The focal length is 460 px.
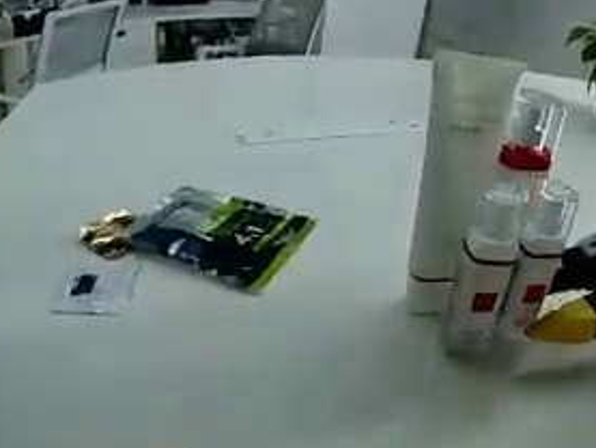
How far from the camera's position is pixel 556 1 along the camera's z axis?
7.923 ft

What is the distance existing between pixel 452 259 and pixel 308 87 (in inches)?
25.18

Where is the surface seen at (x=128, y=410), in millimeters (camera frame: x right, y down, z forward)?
(-110, 106, 246)

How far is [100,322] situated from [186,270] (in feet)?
0.278

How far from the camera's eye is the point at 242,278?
0.349 m

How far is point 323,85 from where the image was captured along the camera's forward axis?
34.63 inches

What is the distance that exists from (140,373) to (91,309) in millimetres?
81

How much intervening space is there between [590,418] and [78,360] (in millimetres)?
343

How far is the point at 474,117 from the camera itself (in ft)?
0.800

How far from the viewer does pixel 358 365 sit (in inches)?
10.95

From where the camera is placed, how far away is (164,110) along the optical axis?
2.368ft

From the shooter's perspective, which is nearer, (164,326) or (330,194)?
(164,326)

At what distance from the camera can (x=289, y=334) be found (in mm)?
302

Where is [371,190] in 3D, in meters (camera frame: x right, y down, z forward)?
(0.078, -0.036, 0.486)

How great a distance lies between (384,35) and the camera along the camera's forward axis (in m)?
2.891

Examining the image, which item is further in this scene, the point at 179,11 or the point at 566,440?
the point at 179,11

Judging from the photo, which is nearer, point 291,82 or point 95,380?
point 95,380

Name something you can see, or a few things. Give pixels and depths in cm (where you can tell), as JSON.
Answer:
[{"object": "clear cap", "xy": [526, 154]}, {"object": "small card", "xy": [89, 294], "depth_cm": 33.5}, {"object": "green-and-black flat packet", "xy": [226, 240], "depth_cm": 39.3}, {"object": "tall white tube", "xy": [461, 171], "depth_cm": 25.9}, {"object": "round white tabletop", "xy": [276, 390], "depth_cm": 26.2}]
